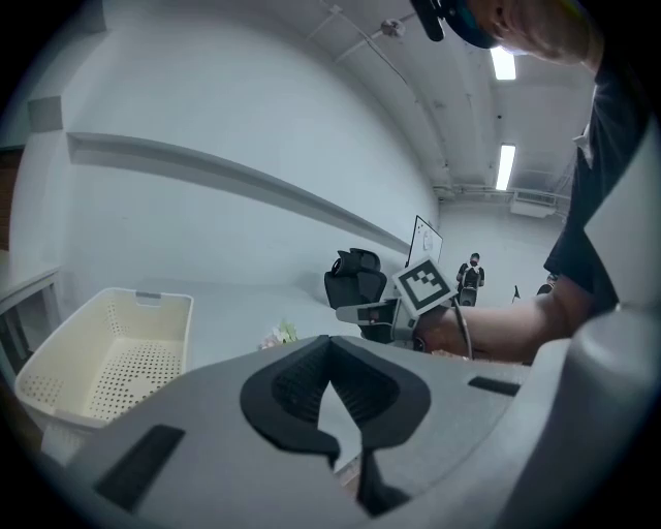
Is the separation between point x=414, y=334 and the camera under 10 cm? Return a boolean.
false
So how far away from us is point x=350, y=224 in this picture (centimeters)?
165.7 cm
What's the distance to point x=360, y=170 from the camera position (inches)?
56.9 in
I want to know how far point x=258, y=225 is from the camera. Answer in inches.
41.0 in
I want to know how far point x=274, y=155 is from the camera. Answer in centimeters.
88.6 cm
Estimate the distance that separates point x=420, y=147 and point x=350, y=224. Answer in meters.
2.029 m
